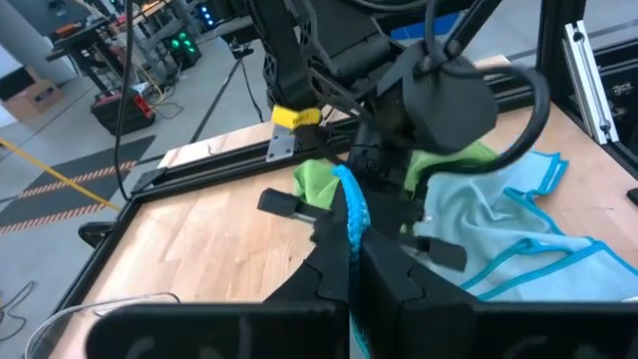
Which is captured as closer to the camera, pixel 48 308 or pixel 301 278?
pixel 301 278

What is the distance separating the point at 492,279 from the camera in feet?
0.972

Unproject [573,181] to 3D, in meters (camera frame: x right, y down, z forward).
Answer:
(0.277, -0.001, 0.351)

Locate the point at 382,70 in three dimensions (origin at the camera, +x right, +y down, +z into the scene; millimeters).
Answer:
(52, -95, 273)

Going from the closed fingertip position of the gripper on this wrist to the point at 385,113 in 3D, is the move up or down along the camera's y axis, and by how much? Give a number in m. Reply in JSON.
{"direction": "up", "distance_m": 0.070}

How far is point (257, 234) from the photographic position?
458 millimetres

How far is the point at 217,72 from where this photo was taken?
407.6 centimetres

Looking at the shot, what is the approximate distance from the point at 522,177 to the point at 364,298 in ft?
1.150

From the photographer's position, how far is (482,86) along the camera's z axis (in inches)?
8.24

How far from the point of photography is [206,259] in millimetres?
455

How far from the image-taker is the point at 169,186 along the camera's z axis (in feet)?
1.986

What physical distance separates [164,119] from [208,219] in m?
3.403

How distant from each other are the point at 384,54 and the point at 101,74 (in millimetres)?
4725

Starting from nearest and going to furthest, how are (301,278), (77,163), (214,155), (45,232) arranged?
(301,278) < (214,155) < (45,232) < (77,163)

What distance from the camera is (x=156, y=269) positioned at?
0.475m

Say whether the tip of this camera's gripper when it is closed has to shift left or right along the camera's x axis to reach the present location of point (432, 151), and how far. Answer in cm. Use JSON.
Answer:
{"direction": "right", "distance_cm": 6.4}

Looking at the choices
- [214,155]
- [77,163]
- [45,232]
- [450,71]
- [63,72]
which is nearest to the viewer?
[450,71]

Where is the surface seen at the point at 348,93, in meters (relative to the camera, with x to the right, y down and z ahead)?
(0.022, -0.074, 0.266)

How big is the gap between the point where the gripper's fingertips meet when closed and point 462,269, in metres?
0.188

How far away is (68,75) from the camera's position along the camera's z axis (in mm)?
5446

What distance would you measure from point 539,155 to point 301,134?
332 mm

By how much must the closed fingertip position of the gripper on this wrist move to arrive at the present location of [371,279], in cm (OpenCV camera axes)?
(0.2, 0.5, -3.1)

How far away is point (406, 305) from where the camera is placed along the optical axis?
5.8 centimetres

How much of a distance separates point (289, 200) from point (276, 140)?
320 mm

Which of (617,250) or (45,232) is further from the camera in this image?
(45,232)

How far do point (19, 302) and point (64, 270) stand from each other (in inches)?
10.71

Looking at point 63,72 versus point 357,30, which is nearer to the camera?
point 357,30
